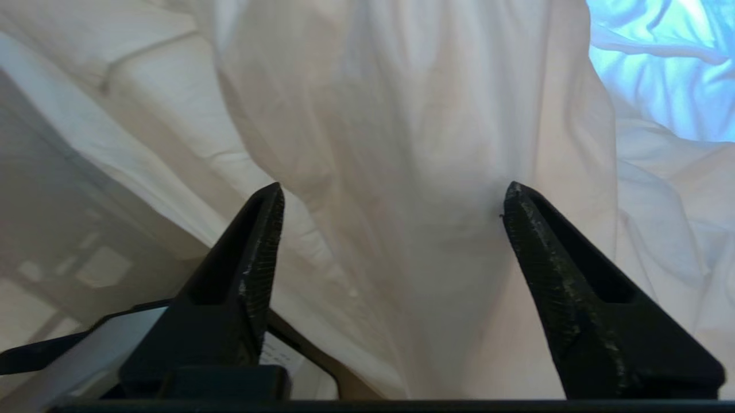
> How do the point at [699, 88] and the point at [134, 84] compare, which is closer to the camera?
The point at [134, 84]
> Camera-wise, the point at [701, 113] or the point at [22, 159], which is closer?
The point at [701, 113]
> Compute the depth of the point at [666, 31] in camera coordinates. (in centimeters)
47.6 cm
> How far into the scene is the point at [656, 39], counting from the camera, in centimeters?
46.5 cm
